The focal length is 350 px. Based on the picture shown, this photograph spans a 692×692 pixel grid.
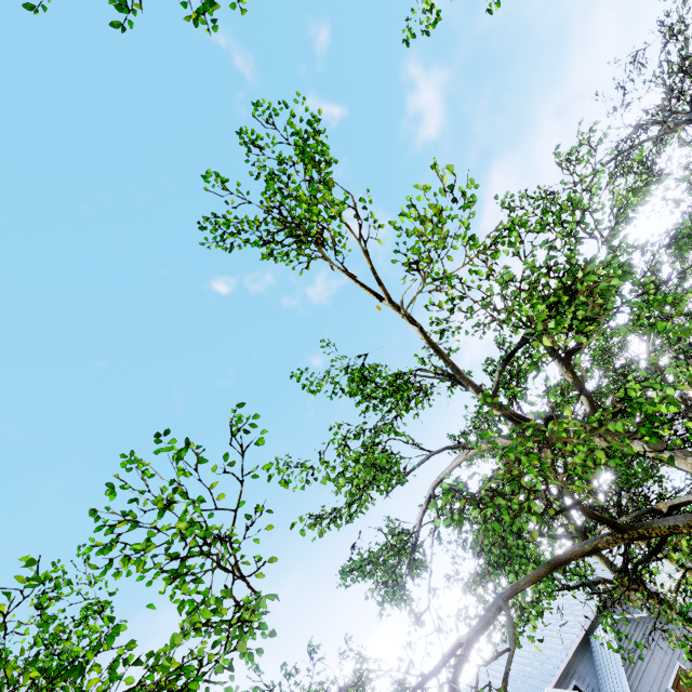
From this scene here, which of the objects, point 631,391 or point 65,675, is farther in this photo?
point 631,391

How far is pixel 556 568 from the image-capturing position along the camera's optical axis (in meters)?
6.43

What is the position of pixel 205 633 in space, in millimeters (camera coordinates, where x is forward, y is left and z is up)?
(5348, 2164, -4437)

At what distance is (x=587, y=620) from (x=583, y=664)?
2459 millimetres

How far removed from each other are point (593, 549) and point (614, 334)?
4.16 m

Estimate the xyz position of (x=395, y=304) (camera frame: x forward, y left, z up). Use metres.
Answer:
(8.15, -1.16, 0.98)

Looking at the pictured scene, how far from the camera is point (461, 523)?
457cm

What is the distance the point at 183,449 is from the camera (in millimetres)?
4801

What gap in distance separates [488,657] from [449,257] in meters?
31.8

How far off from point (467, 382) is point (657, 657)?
23934 mm

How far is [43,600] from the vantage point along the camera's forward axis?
3.26 metres

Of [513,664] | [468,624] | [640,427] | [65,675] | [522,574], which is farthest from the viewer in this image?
[513,664]

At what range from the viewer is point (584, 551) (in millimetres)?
6367

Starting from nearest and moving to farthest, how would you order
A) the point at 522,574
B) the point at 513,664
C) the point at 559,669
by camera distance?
the point at 522,574 → the point at 559,669 → the point at 513,664

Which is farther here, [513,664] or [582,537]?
[513,664]

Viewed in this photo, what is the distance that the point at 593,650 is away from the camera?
21297 mm

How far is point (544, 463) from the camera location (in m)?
4.77

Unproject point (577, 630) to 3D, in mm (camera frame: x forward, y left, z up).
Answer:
(22188, -14873, -18270)

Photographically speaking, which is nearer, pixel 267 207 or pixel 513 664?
pixel 267 207

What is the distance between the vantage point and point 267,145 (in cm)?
823

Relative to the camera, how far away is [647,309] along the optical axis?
686 cm

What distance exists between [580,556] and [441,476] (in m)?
4.92

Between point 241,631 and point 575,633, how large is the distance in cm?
2767
